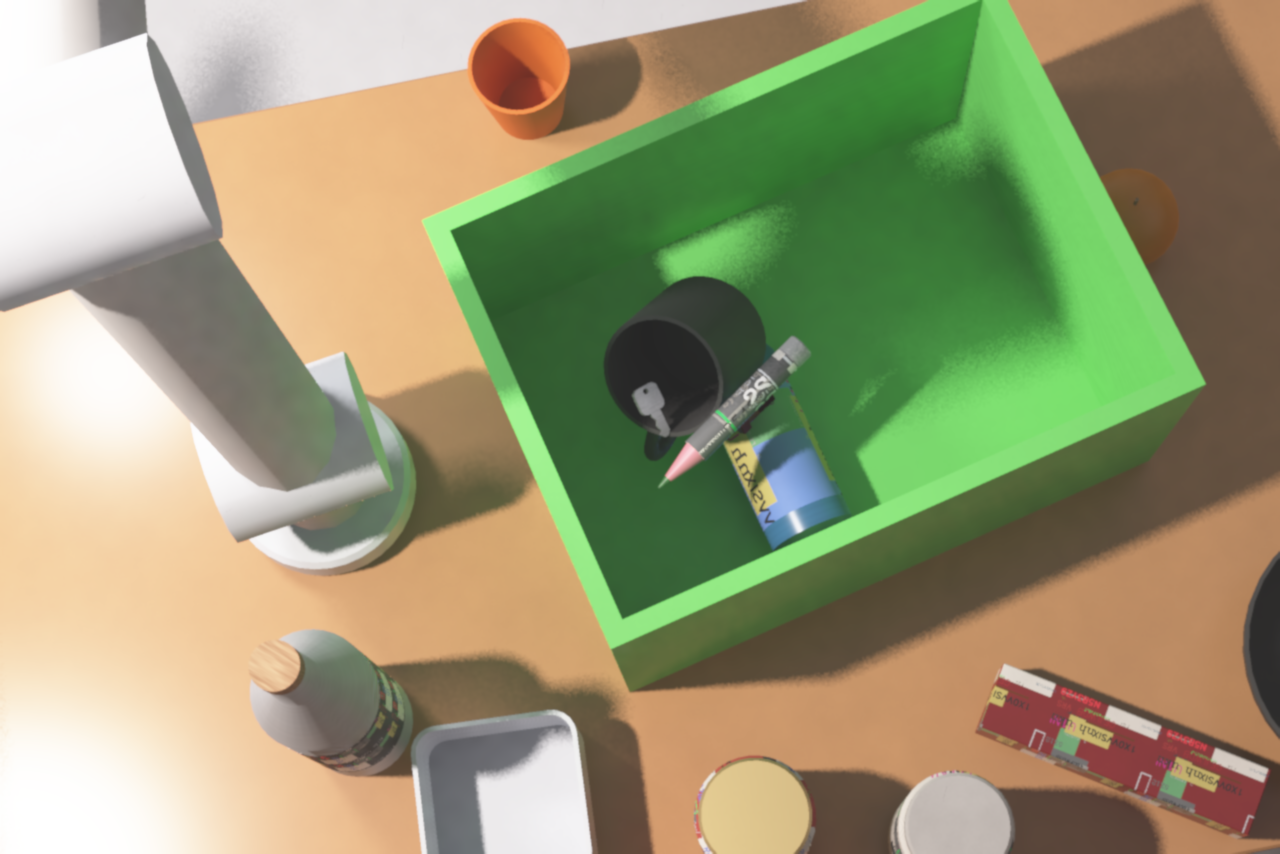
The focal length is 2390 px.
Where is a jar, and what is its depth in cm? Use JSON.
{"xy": [755, 809], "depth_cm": 151.7}
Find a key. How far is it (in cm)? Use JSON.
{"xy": [652, 405], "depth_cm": 158.5}
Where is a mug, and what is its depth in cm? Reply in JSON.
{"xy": [685, 356], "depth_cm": 164.9}
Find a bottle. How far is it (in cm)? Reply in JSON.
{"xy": [329, 702], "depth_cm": 145.0}
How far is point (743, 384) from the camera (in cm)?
156.5
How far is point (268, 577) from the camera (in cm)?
169.6
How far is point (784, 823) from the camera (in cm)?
151.4
